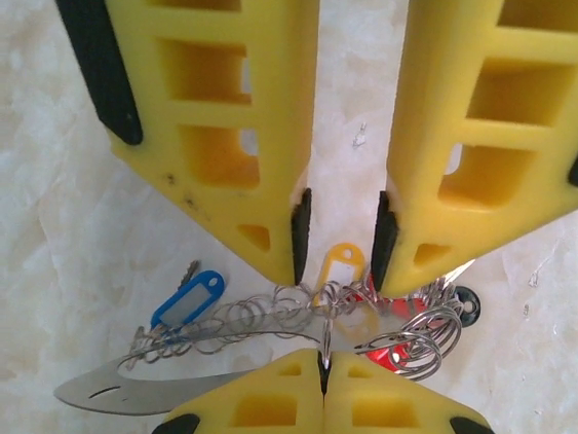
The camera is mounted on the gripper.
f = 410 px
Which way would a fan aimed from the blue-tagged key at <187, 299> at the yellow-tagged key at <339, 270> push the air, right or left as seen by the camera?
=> right
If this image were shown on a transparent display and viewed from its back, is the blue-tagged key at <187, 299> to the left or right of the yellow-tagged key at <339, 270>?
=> right
